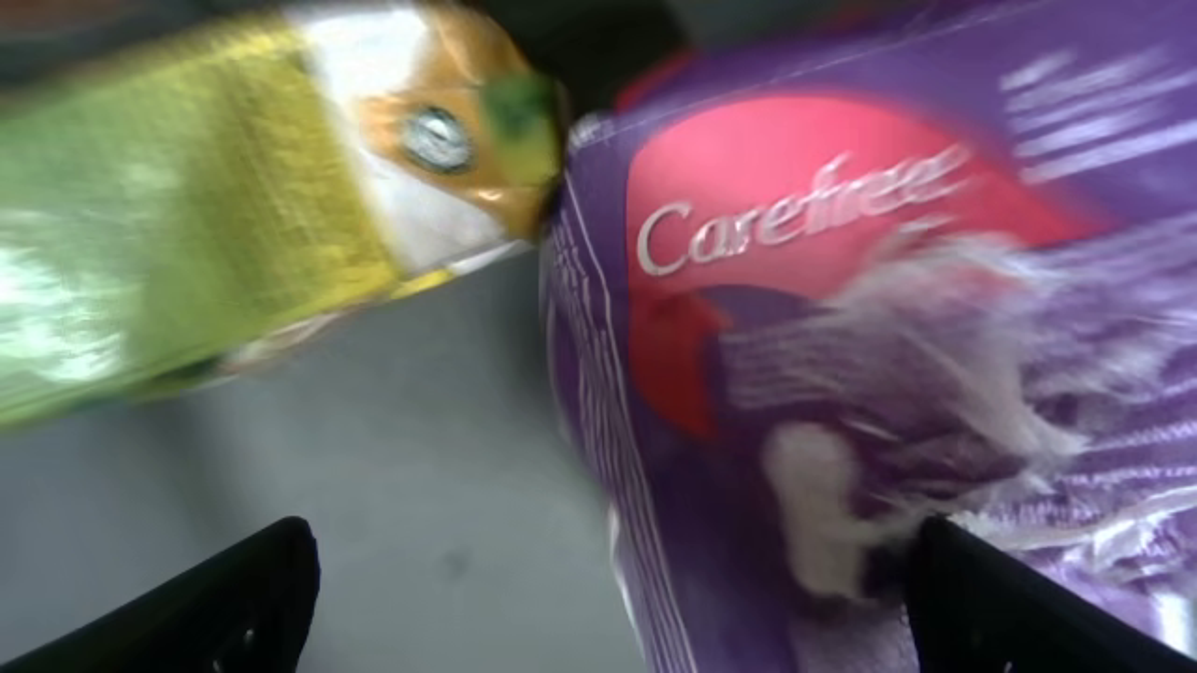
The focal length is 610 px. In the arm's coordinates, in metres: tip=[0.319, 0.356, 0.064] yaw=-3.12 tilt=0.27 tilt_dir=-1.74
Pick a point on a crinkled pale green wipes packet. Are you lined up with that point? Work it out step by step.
Crinkled pale green wipes packet: at (210, 197)
Spot straight below the gripper: (587, 445)
Offset right in the picture ≈ -0.052 m
Offset up in the picture ≈ 0.054 m
Picture right, in the arm's axes = (cos(yaw), sin(yaw)) = (cos(-3.12), sin(-3.12)) = (-1.000, -0.022)
Picture up, in the arm's axes = (-sin(yaw), cos(yaw)) = (0.022, -1.000)
Move = offset right × picture right + offset up × picture up = -0.052 × (-1.000, -0.022) + 0.054 × (0.022, -1.000) = (0.053, -0.053) m
New position = tip + move = (0.319, 0.356) + (0.053, -0.053) = (0.372, 0.303) m
Length of the move = √(0.053² + (-0.053)²) = 0.075 m
Lined up (within 0.02 m)? 0.075 ≥ 0.02, so no
